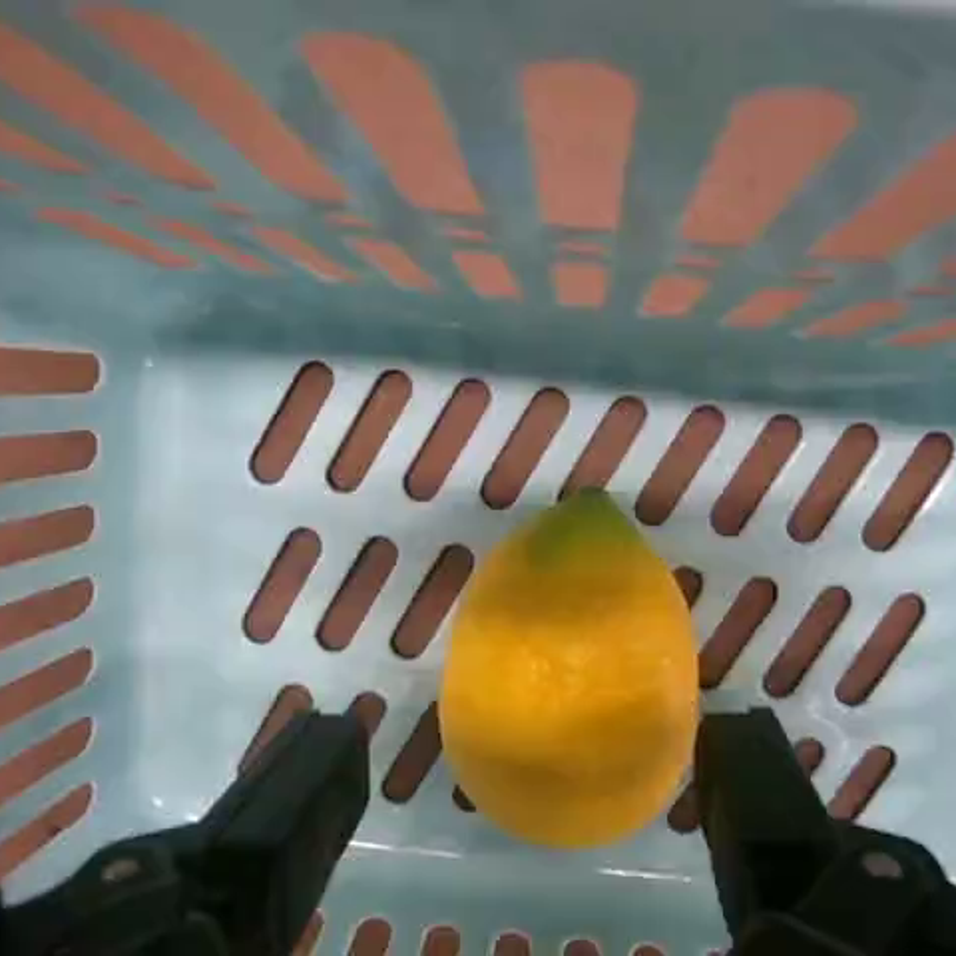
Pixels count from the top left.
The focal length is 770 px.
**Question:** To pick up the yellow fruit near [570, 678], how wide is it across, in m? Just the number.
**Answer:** 0.060

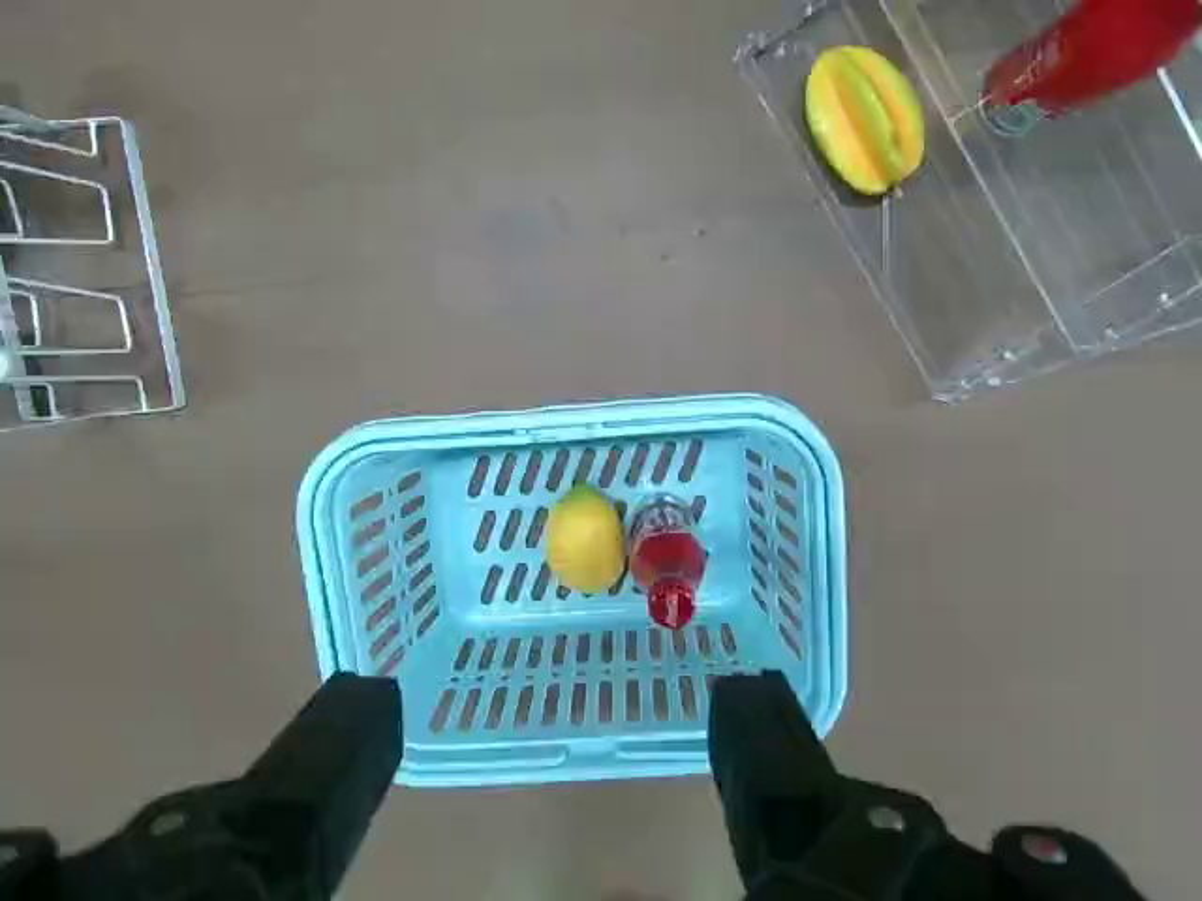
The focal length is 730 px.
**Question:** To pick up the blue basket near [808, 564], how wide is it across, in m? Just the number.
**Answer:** 0.322

